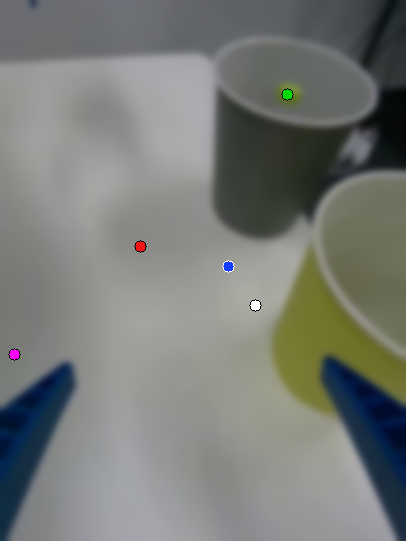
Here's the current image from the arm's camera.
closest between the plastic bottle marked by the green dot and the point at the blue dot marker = the plastic bottle marked by the green dot
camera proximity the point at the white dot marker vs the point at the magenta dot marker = the point at the magenta dot marker
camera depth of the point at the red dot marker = 535 mm
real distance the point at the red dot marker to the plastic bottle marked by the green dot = 302 mm
